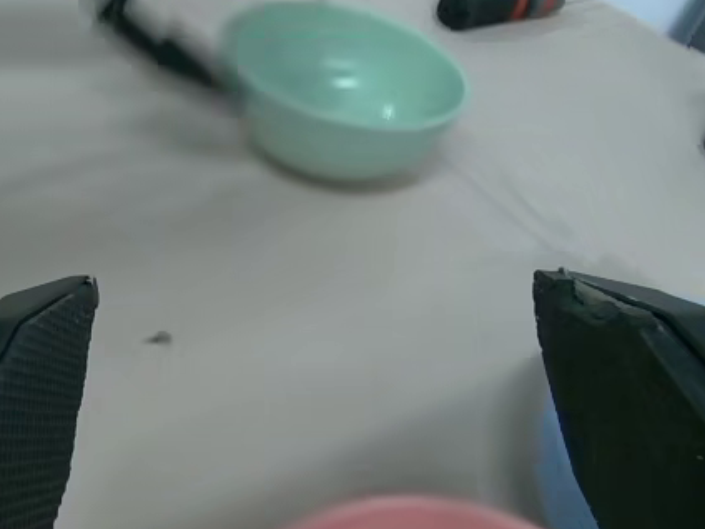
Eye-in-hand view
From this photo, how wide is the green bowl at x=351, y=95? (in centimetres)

11.6

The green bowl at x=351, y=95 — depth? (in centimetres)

39.8

